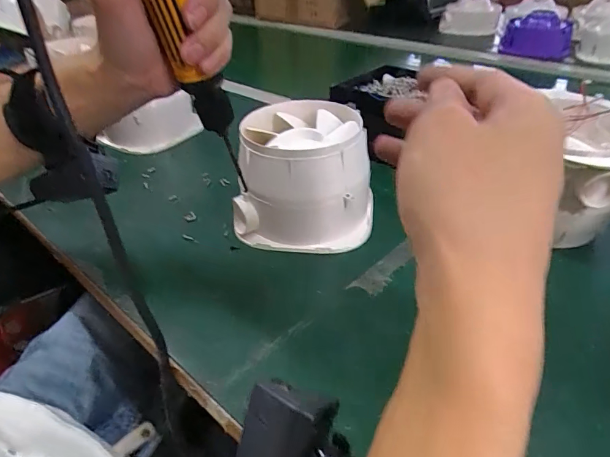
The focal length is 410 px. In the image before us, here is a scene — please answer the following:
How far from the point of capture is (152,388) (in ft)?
1.514

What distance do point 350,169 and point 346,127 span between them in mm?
55

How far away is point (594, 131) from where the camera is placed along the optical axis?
37.1cm

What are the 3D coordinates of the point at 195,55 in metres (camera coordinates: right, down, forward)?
(-0.074, -0.117, 0.280)

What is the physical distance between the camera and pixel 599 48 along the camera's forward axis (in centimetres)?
73.6

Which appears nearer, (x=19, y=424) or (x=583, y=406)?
(x=583, y=406)

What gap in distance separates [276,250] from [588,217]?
267 millimetres

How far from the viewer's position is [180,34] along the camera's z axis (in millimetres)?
276

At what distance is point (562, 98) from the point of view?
388 millimetres

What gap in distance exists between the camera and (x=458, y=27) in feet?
3.064

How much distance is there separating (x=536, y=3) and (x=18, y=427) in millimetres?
1123

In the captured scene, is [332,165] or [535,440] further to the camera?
[332,165]

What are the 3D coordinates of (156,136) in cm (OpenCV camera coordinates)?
(-20.7, -12.8, 57.6)

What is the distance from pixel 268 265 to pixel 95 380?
246 mm

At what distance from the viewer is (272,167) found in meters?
0.350

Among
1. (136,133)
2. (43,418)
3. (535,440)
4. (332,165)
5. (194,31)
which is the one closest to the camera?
(535,440)

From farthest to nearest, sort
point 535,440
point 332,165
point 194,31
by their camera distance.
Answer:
point 332,165, point 194,31, point 535,440

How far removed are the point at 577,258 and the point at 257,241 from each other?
283 millimetres

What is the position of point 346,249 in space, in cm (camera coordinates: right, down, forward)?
(3.8, 1.9, 37.7)

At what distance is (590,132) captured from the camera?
0.374m

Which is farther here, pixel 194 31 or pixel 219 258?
pixel 219 258

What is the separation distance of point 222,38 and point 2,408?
404 mm

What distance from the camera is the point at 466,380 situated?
11.0cm
